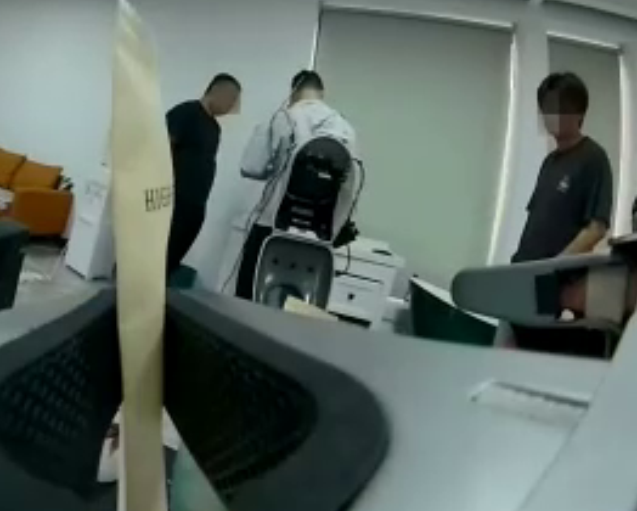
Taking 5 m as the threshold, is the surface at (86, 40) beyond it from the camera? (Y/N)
N
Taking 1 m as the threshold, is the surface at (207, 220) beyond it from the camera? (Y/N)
Y
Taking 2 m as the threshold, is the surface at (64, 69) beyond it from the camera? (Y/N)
Y
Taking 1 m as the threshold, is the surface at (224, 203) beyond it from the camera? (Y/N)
Y
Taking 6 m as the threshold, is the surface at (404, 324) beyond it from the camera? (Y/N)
N
